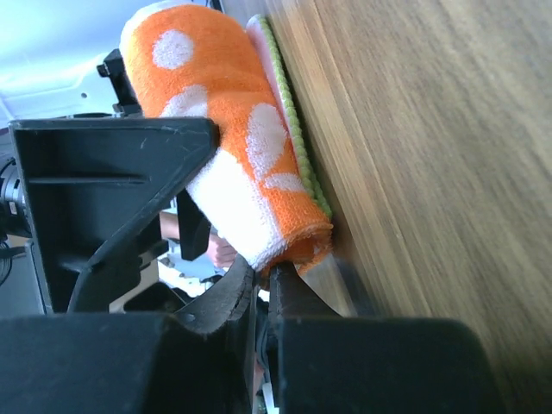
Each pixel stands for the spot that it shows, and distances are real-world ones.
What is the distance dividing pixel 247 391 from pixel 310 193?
0.242 feet

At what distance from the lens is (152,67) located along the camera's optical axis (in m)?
0.139

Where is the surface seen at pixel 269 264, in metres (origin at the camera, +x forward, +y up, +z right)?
(0.119, -0.019, -0.003)

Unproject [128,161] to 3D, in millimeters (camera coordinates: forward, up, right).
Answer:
(136, 19, -60)

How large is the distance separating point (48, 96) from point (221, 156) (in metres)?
0.391

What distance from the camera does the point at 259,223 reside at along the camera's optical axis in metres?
0.119

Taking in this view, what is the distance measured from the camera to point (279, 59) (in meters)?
0.149

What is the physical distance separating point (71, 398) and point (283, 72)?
0.459ft

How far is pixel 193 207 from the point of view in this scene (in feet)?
0.750

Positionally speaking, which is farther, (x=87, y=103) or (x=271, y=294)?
(x=87, y=103)

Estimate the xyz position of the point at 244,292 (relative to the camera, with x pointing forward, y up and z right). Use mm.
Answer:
(93, -23, -9)

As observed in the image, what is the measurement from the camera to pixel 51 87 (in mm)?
399

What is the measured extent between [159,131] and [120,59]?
0.336 meters

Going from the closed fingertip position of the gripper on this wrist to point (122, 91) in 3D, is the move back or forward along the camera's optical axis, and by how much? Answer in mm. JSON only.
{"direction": "forward", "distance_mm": 262}

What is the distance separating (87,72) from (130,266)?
29.8 cm

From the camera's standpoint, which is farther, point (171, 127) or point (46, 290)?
point (46, 290)

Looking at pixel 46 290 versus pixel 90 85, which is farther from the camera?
pixel 90 85

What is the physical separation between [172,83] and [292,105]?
0.162ft

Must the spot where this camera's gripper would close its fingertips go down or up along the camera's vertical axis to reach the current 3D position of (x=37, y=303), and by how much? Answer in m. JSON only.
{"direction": "down", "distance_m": 0.024}

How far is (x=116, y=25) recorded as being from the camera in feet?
2.225

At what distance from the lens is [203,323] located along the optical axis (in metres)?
0.070

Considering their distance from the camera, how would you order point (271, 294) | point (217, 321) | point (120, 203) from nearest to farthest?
point (217, 321), point (271, 294), point (120, 203)

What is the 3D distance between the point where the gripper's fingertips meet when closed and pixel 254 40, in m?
0.100

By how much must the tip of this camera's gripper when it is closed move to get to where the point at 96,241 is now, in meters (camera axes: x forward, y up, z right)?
(0.004, 0.005, -0.077)

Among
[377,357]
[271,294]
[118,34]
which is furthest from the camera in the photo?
[118,34]

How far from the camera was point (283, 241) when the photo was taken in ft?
0.379

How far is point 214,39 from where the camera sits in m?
0.149
